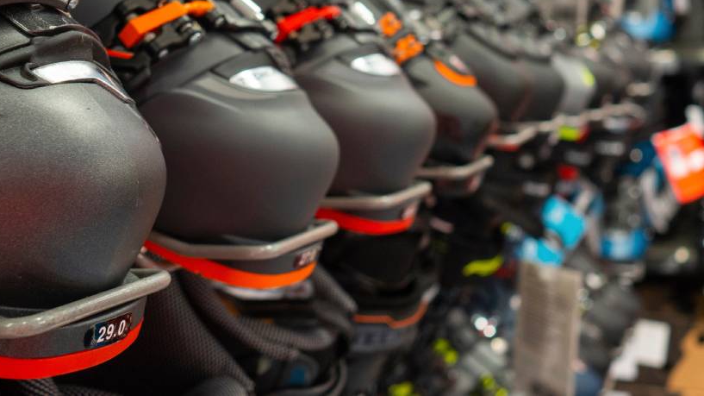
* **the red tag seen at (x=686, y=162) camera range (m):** 2.2
